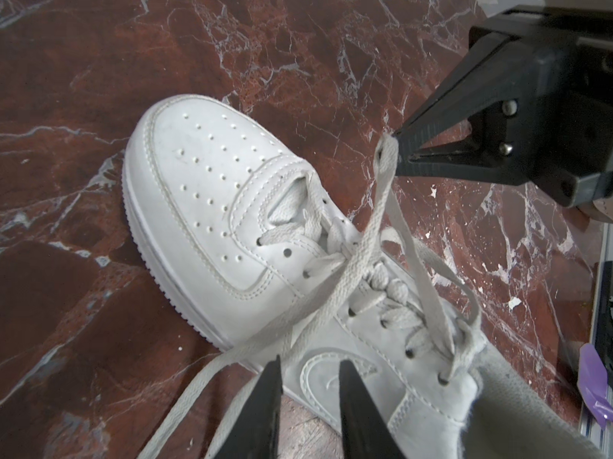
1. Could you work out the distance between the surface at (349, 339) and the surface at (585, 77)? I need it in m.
0.149 m.
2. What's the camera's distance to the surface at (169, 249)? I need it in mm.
128 mm.
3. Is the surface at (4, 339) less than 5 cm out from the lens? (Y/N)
N.
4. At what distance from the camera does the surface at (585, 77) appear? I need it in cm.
11.0 cm.
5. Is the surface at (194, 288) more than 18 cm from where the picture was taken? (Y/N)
N.
